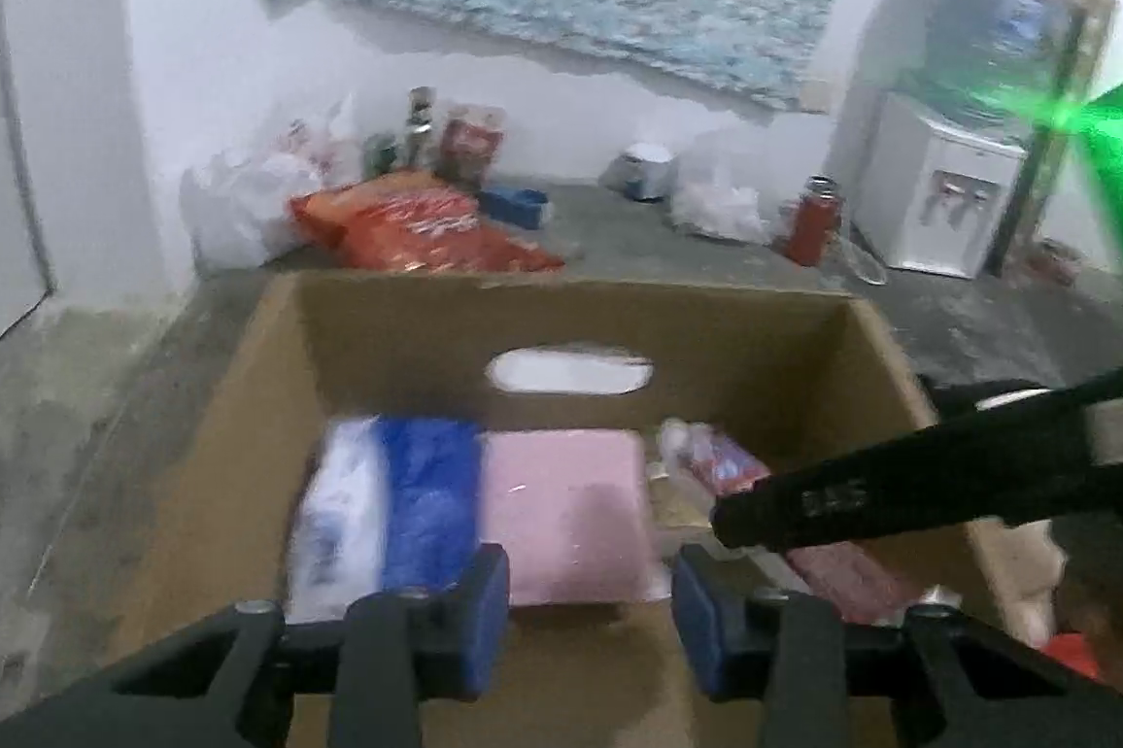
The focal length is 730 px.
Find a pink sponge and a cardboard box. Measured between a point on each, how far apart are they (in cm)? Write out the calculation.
Pink sponge: at (564, 498), depth ≈ 34.5 cm
Cardboard box: at (802, 375), depth ≈ 37.0 cm
Difference across the image ≈ 13.7 cm
Depth difference = 37.0 − 34.5 = 2.5 cm
Straight-line distance = √(difference across the image² + depth difference²) = √(13.7² + 2.5²) = 13.9 cm
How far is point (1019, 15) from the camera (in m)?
1.170
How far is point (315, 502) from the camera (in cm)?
30.7
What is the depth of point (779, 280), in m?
1.441
